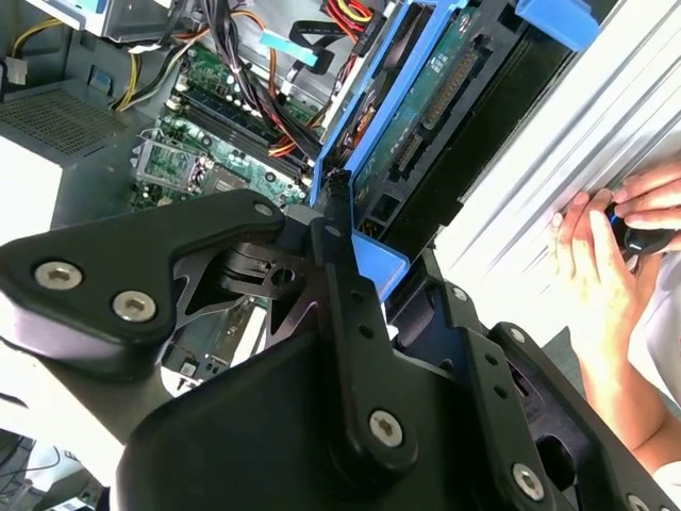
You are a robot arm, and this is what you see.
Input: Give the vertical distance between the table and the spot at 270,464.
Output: Relative to the table, the height of the spot at 270,464 is 40.4 cm.
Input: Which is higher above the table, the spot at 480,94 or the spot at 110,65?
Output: Of the spot at 480,94 and the spot at 110,65, the spot at 480,94 is higher.
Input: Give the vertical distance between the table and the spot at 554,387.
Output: The spot at 554,387 is 36.4 cm above the table.
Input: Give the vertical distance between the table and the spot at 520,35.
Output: Measured up from the table, the spot at 520,35 is at 31.8 cm.
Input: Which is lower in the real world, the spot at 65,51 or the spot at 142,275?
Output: The one that's lower is the spot at 65,51.
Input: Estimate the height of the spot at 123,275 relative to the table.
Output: Measured up from the table, the spot at 123,275 is at 38.2 cm.
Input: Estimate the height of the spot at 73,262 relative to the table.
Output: Relative to the table, the height of the spot at 73,262 is 38.4 cm.
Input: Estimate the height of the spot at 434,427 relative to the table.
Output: Relative to the table, the height of the spot at 434,427 is 38.7 cm.
